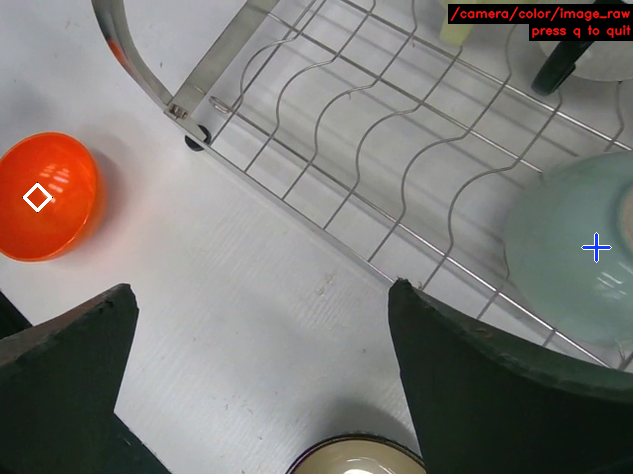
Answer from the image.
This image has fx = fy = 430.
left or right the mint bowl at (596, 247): right
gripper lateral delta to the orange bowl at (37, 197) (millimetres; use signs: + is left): +206
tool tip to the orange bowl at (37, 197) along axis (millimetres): 195
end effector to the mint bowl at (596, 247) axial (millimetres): 52
